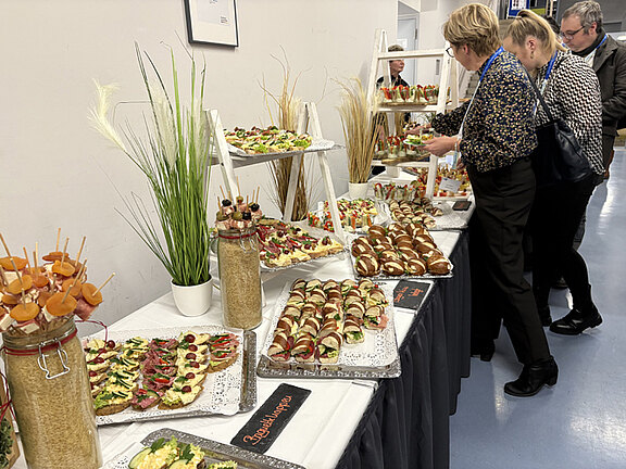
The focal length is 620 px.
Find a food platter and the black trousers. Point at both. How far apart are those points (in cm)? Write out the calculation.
Food platter: at (216, 385), depth ≈ 152.3 cm
Black trousers: at (502, 261), depth ≈ 261.8 cm
Gap across the image ≈ 106.1 cm
Depth gap = 261.8 - 152.3 = 109.5 cm
Total distance = √(gap across the image² + depth gap²) = √(106.1² + 109.5²) = 152.5 cm
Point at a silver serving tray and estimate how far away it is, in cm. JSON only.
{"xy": [188, 410], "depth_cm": 143.4}
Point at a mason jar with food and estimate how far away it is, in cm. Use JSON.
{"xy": [239, 264], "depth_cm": 170.2}
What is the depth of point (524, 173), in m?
2.487
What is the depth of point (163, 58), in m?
2.395
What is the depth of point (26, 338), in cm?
115.3
